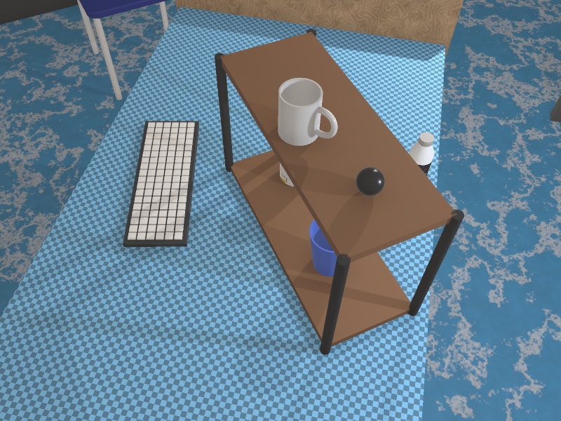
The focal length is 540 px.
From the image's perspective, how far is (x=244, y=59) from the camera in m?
1.00

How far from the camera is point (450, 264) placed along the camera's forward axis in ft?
6.70

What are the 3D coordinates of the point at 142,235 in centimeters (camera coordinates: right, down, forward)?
(-28.5, 5.1, 112.1)

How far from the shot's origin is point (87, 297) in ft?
3.45

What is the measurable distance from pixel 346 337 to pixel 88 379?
466 millimetres

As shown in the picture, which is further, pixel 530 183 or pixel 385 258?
pixel 530 183

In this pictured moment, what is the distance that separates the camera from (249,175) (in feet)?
4.01

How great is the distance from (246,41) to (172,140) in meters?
0.44

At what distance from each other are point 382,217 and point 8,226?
1792 millimetres

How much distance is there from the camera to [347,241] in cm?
76.4

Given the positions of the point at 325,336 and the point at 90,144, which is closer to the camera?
the point at 325,336

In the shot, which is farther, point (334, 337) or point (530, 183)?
point (530, 183)

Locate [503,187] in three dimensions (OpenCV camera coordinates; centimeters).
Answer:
(92.8, -9.5, 227.0)

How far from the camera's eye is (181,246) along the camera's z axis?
1124 mm

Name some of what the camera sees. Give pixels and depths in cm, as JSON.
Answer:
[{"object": "ball", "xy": [370, 181], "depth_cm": 78.0}, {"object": "keyboard", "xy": [163, 186], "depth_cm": 120.3}, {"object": "mug", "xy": [302, 118], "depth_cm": 82.4}]

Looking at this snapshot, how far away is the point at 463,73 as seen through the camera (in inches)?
106.61

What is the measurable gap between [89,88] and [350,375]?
2117 millimetres

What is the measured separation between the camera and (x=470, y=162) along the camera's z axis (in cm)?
235.2
